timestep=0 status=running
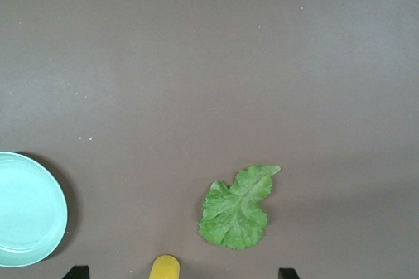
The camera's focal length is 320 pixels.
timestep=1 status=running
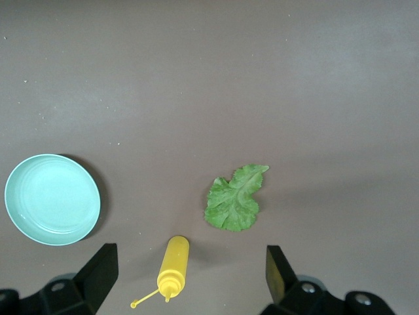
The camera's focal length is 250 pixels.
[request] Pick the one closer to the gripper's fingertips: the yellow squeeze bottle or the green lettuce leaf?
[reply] the yellow squeeze bottle
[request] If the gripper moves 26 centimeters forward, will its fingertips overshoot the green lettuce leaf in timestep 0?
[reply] no
